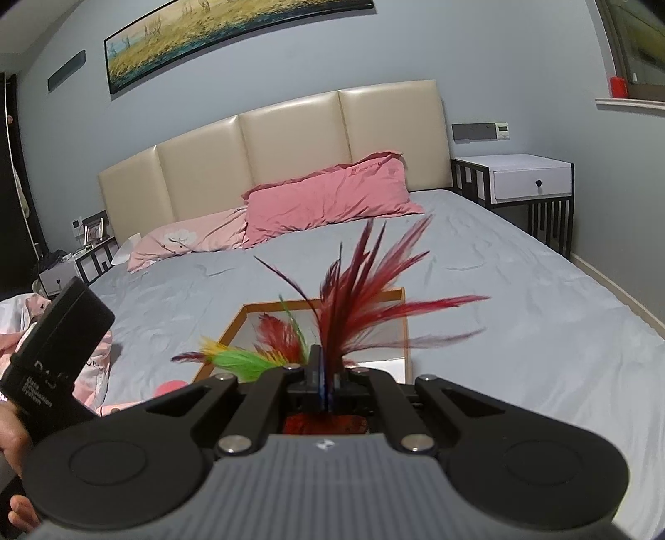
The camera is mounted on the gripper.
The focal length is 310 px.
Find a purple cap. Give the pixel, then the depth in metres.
not in the image

distance from camera to point 540,457?
approximately 0.044 m

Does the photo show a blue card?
no

In this picture, how far from the camera is point 368,143?
approximately 1.319 m

